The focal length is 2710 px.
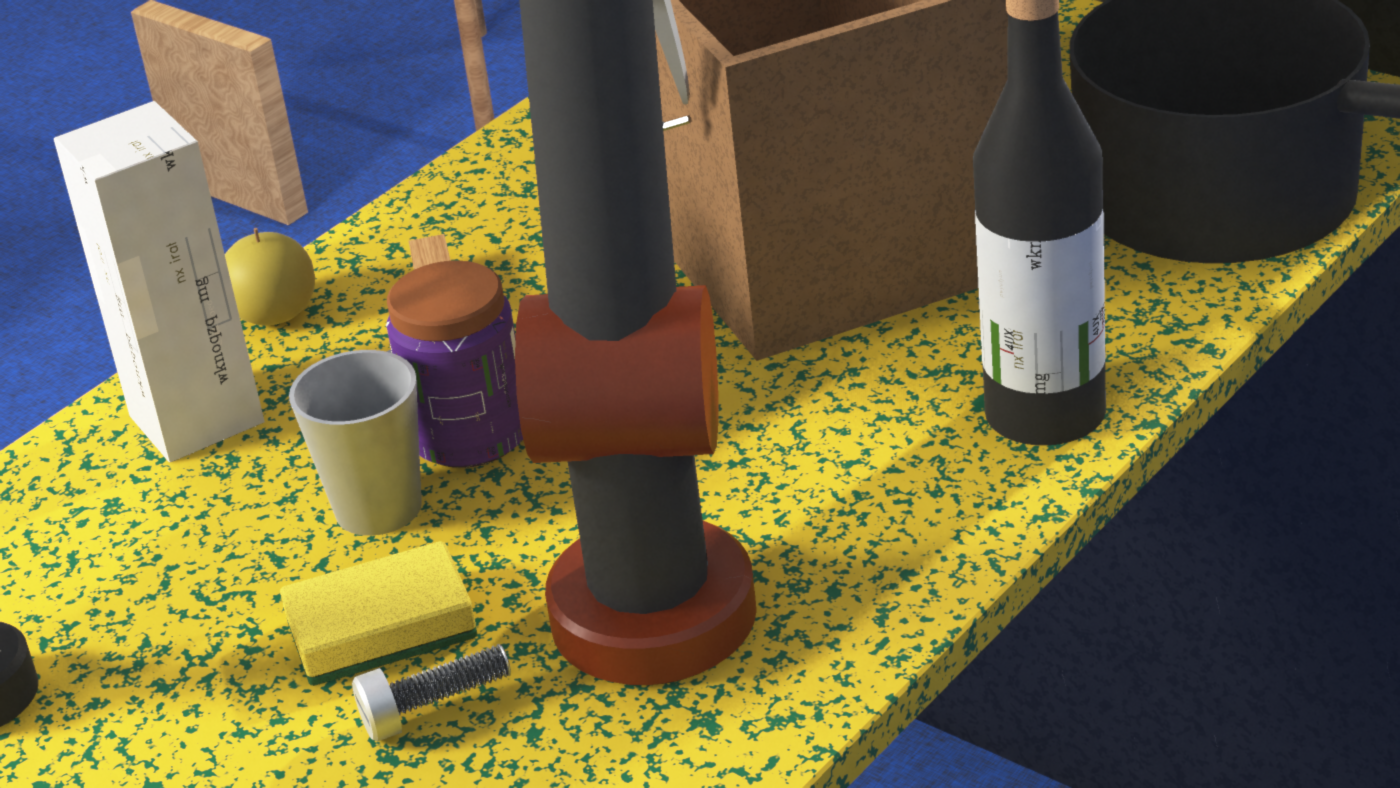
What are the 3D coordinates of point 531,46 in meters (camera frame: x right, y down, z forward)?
(-0.088, -0.181, 1.408)

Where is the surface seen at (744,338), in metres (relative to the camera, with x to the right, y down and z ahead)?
(0.029, -0.037, 1.794)

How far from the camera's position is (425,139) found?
3855mm

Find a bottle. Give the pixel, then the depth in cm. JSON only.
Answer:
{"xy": [1040, 245], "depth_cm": 159.3}

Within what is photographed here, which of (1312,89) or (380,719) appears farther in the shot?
(1312,89)

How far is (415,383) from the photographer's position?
5.367ft

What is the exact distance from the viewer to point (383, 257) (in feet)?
6.35

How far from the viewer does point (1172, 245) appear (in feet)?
5.99

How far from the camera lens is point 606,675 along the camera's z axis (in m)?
1.53

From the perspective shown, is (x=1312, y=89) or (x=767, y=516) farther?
(x=1312, y=89)

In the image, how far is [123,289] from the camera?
1677 mm

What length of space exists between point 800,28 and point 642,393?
2.142ft

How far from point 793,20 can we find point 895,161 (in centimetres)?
29.9

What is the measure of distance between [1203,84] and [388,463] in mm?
693

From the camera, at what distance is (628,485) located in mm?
1478

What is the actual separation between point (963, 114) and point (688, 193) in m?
0.19

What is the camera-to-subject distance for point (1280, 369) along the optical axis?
2220 mm

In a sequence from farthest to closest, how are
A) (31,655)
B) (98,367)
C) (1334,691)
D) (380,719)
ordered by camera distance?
1. (98,367)
2. (1334,691)
3. (31,655)
4. (380,719)

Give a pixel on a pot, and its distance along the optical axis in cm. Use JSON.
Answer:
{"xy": [1233, 159], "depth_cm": 177.3}
